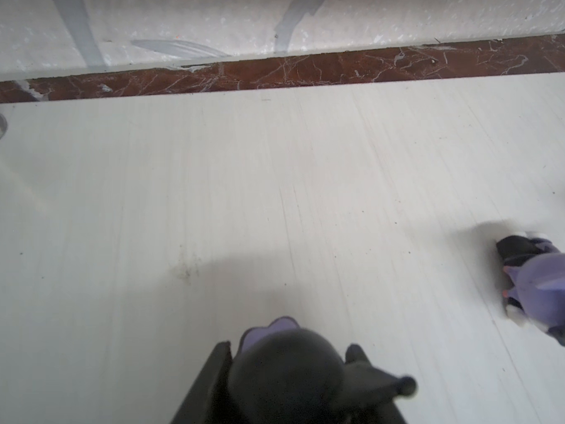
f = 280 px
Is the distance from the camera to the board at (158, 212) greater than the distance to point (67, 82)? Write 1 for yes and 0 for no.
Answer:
0
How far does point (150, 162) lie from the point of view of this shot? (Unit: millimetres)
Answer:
157 millimetres
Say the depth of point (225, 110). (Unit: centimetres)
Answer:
17.7 centimetres
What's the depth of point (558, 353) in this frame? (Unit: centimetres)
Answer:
12.3 centimetres
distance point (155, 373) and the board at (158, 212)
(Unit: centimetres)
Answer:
6.7 centimetres
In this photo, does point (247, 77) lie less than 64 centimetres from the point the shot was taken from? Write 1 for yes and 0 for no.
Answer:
1
